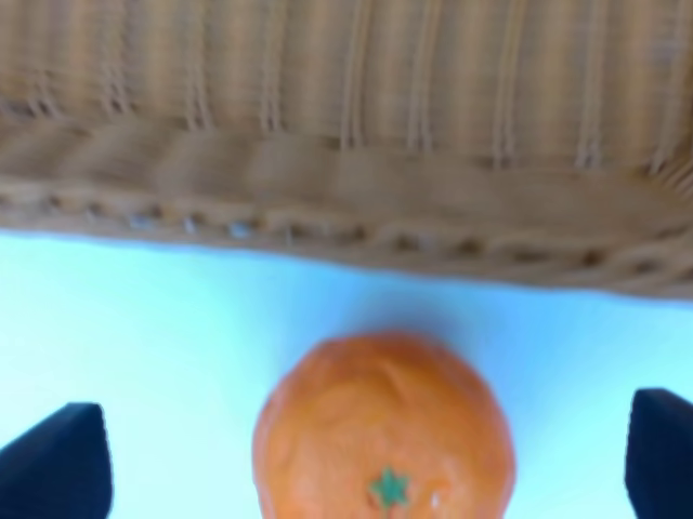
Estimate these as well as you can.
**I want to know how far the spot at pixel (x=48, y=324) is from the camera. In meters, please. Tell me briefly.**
Somewhere near 0.223 meters.

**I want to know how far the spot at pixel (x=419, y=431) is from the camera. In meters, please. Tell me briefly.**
Somewhere near 0.169 meters.

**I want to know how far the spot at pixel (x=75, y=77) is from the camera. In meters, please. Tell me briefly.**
Somewhere near 0.204 meters.

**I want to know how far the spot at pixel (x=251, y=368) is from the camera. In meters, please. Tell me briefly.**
Somewhere near 0.221 meters.

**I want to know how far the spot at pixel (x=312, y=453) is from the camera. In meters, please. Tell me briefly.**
Somewhere near 0.169 meters.

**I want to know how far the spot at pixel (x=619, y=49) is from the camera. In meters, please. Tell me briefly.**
Somewhere near 0.198 meters.

